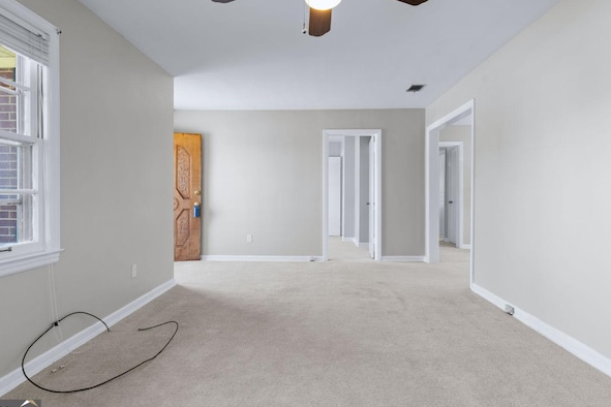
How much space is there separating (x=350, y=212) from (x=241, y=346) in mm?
6058

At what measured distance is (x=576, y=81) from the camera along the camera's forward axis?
2.24 m

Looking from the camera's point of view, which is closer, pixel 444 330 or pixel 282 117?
pixel 444 330

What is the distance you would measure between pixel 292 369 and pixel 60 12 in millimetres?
2767

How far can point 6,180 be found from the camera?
77.0 inches

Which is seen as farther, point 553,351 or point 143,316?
point 143,316

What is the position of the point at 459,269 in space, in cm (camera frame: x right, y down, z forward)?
(222, 95, 486)

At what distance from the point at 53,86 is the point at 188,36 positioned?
122 centimetres

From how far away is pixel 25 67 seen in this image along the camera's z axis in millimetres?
2051

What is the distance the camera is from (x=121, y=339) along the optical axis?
250 centimetres

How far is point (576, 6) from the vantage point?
224 cm

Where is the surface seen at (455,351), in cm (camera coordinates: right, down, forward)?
(102, 101, 229)

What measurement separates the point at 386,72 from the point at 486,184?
5.34ft

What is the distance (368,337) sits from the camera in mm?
2519

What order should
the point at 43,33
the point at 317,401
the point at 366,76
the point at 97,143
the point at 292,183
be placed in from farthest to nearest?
the point at 292,183, the point at 366,76, the point at 97,143, the point at 43,33, the point at 317,401

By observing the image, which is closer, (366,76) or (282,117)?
(366,76)

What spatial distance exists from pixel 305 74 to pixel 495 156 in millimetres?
2196

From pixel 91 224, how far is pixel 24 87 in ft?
3.34

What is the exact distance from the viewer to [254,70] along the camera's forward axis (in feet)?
12.3

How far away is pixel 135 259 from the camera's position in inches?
125

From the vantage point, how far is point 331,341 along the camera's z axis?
2443 mm

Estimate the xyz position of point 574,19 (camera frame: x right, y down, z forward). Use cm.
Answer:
(181, -125, 226)

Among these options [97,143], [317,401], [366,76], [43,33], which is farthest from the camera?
[366,76]
